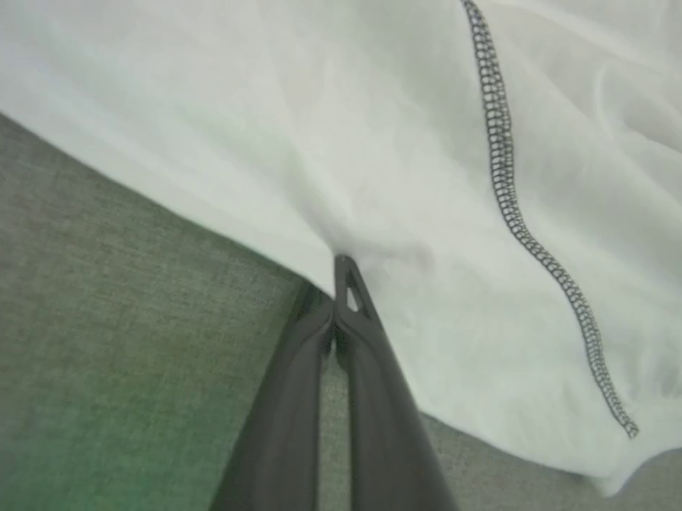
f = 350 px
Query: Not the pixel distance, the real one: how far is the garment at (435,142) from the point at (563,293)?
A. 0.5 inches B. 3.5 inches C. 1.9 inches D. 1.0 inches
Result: B
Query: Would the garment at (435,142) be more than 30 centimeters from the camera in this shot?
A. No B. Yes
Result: A
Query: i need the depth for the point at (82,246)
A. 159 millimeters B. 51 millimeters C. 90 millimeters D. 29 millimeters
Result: C
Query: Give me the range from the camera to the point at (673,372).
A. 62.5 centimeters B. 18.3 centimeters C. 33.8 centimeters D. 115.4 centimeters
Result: B
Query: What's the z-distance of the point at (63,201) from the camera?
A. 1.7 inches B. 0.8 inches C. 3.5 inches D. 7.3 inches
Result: C
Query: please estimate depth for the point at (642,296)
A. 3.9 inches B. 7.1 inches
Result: B
